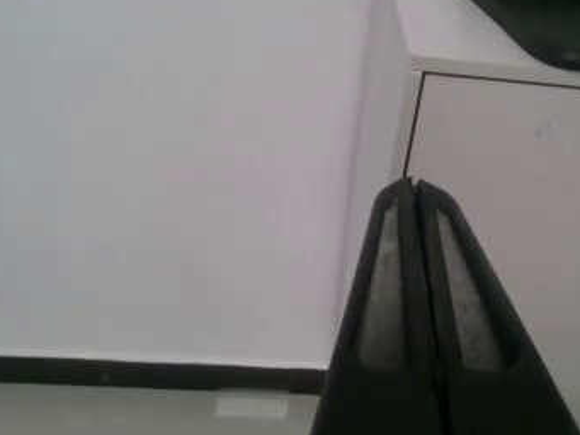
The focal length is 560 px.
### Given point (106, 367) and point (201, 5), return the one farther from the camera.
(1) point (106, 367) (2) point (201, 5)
1

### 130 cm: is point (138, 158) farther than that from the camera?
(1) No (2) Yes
1

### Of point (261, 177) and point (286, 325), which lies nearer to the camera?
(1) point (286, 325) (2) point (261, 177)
2

